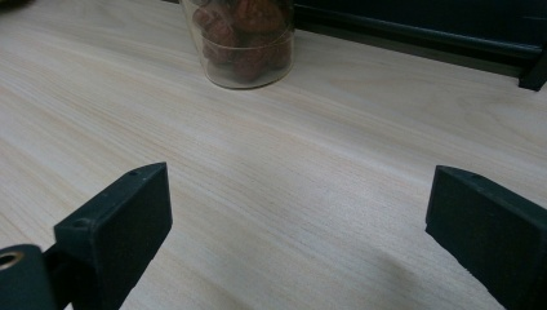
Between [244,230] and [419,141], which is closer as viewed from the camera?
[244,230]

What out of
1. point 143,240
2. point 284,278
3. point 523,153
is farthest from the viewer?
point 523,153

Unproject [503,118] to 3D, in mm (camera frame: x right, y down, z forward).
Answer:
(126, -20, 151)

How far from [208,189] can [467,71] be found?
176 mm

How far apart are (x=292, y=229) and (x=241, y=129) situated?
0.067 meters

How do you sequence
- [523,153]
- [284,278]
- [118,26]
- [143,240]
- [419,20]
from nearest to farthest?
[143,240]
[284,278]
[523,153]
[419,20]
[118,26]

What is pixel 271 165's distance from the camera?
14.4cm

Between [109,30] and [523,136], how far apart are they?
0.316m

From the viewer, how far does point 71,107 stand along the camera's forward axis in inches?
7.36

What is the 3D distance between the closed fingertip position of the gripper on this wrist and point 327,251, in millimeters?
35

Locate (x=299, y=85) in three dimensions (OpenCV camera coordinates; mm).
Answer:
(17, -44, 182)

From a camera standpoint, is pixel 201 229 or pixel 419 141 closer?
pixel 201 229

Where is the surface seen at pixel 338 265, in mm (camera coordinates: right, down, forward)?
(26, 44, 110)

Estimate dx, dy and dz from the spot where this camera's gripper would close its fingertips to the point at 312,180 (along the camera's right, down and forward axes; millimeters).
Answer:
(10, 6, 24)

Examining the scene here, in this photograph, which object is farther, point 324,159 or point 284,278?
point 324,159

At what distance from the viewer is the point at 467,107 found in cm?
15.9

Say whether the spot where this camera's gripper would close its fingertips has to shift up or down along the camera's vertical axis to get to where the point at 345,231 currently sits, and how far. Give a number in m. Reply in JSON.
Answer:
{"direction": "down", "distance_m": 0.026}

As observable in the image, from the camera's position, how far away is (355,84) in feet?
0.586

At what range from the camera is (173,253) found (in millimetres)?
118

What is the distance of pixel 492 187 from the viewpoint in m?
0.071

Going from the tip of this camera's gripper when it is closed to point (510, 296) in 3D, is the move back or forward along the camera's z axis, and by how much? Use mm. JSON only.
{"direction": "back", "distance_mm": 49}

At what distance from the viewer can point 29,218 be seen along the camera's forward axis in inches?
5.30

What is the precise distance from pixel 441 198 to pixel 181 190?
111 mm

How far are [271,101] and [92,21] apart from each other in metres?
0.218

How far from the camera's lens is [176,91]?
0.619 feet

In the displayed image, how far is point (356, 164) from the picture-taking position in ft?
0.459

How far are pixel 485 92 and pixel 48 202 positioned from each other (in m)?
0.248
